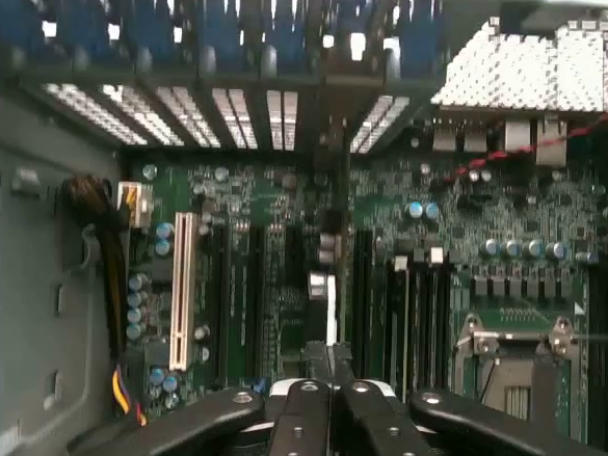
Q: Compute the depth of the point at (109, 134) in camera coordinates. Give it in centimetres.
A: 20.6 centimetres
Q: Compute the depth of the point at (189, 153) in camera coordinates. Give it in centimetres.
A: 24.0 centimetres
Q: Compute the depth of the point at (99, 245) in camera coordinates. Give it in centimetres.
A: 20.2 centimetres
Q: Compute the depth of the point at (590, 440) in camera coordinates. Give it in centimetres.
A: 24.0 centimetres
